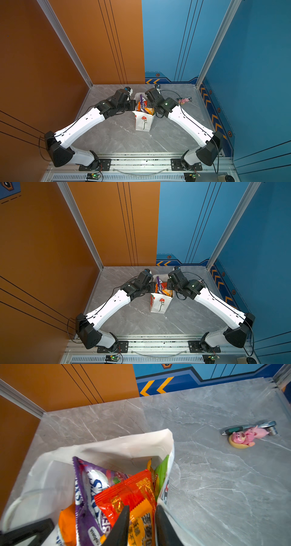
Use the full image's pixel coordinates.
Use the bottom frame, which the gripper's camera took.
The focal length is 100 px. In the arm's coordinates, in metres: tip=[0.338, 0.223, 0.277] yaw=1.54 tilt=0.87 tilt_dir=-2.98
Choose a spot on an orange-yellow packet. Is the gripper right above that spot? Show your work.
Orange-yellow packet: pixel (142, 521)
Where the gripper would land: (146, 506)
Error right in the picture ≈ -0.006 m
Error up in the picture ≈ -0.014 m
Picture right, in the arm's axes = (cos(yaw), sin(yaw)) = (cos(1.54), sin(1.54)) = (0.031, 1.000)
Picture up, in the arm's axes = (-sin(yaw), cos(yaw)) = (-1.000, 0.031)
Move = error right * picture right + error up * picture up = -0.006 * (0.031, 1.000) + (-0.014) * (-1.000, 0.031) = (0.014, -0.006) m
New position = tip + move = (0.338, 0.223) + (0.014, -0.006) = (0.352, 0.217) m
Distance to move = sqrt(0.014^2 + (-0.006)^2) = 0.015 m
Lined up (within 0.02 m)? 0.015 < 0.02, so yes
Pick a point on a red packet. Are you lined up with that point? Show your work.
Red packet: pixel (126, 490)
Where the gripper would land: (146, 506)
Error right in the picture ≈ -0.030 m
Error up in the picture ≈ 0.018 m
Picture right, in the arm's axes = (cos(yaw), sin(yaw)) = (cos(1.54), sin(1.54)) = (0.031, 1.000)
Picture up, in the arm's axes = (-sin(yaw), cos(yaw)) = (-1.000, 0.031)
Move = error right * picture right + error up * picture up = -0.030 * (0.031, 1.000) + 0.018 * (-1.000, 0.031) = (-0.019, -0.029) m
New position = tip + move = (0.338, 0.223) + (-0.019, -0.029) = (0.319, 0.194) m
Distance to move = sqrt((-0.019)^2 + (-0.029)^2) = 0.035 m
Lined up (within 0.02 m)? 0.035 >= 0.02, so no
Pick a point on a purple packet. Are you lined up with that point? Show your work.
Purple packet: pixel (87, 484)
Where the gripper would land: (146, 506)
Error right in the picture ≈ -0.081 m
Error up in the picture ≈ 0.026 m
Picture right, in the arm's axes = (cos(yaw), sin(yaw)) = (cos(1.54), sin(1.54)) = (0.031, 1.000)
Picture up, in the arm's axes = (-sin(yaw), cos(yaw)) = (-1.000, 0.031)
Move = error right * picture right + error up * picture up = -0.081 * (0.031, 1.000) + 0.026 * (-1.000, 0.031) = (-0.029, -0.080) m
New position = tip + move = (0.338, 0.223) + (-0.029, -0.080) = (0.309, 0.143) m
Distance to move = sqrt((-0.029)^2 + (-0.080)^2) = 0.085 m
Lined up (within 0.02 m)? 0.085 >= 0.02, so no
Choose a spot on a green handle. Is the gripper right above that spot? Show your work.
Green handle: pixel (236, 429)
Where the gripper would land: (146, 506)
Error right in the picture ≈ 0.272 m
Error up in the picture ≈ 0.202 m
Picture right, in the arm's axes = (cos(yaw), sin(yaw)) = (cos(1.54), sin(1.54)) = (0.031, 1.000)
Picture up, in the arm's axes = (-sin(yaw), cos(yaw)) = (-1.000, 0.031)
Move = error right * picture right + error up * picture up = 0.272 * (0.031, 1.000) + 0.202 * (-1.000, 0.031) = (-0.194, 0.278) m
New position = tip + move = (0.338, 0.223) + (-0.194, 0.278) = (0.144, 0.501) m
Distance to move = sqrt((-0.194)^2 + 0.278^2) = 0.339 m
Lined up (within 0.02 m)? 0.339 >= 0.02, so no
